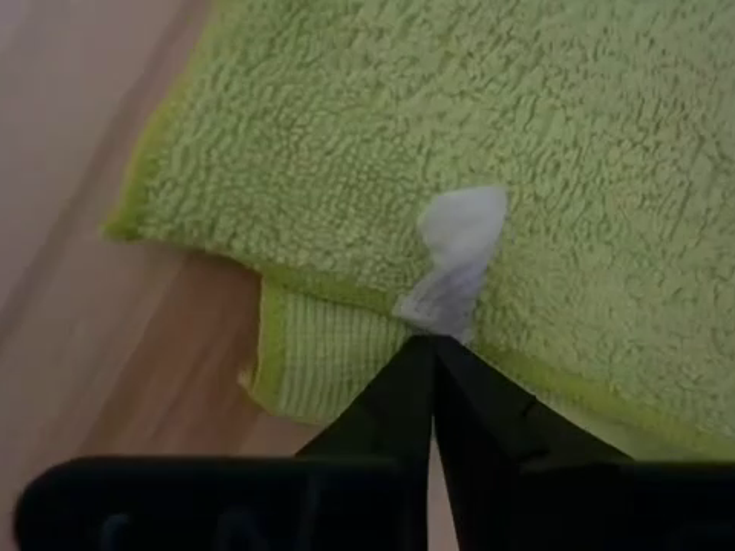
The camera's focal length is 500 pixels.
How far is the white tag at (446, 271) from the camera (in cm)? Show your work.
Actual span ≈ 3.1 cm
Endpoints: (429, 333), (471, 187)
Span in the image = √((471 − 429)² + (333 − 187)²) = 152 px
Depth = focal length × actual span ÷ span in the image = 500 × 3.1 ÷ 152 = 10.2 cm
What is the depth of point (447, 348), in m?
0.099
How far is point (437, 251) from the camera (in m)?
0.100
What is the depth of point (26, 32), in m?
0.081
